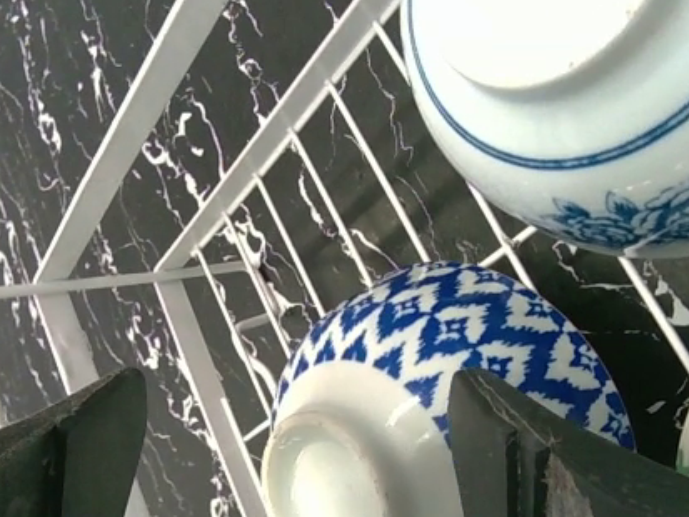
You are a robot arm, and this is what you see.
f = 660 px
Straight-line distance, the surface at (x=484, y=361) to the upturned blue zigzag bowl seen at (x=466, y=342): 0.6 centimeters.
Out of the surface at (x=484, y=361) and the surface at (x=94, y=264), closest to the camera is the surface at (x=484, y=361).
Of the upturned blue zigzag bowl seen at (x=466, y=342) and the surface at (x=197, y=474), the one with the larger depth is the surface at (x=197, y=474).
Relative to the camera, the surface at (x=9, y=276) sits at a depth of 59.1 centimeters.
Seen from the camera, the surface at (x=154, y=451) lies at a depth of 43.2 centimeters.
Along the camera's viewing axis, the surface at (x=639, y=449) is 20.9 centimeters out.
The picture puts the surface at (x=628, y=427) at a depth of 15.2 centimeters.
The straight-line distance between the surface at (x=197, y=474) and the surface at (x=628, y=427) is 30.7 centimeters.
